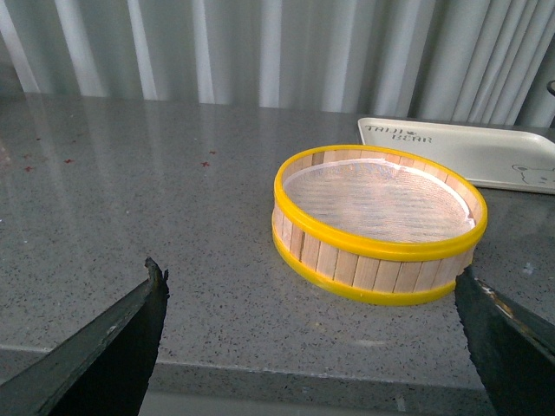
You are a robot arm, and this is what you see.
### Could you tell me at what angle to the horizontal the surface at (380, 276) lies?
about 90°

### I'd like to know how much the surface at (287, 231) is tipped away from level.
about 89°

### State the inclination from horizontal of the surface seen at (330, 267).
about 89°

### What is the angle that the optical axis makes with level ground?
about 32°

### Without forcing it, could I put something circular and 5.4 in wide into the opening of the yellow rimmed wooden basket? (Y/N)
Y

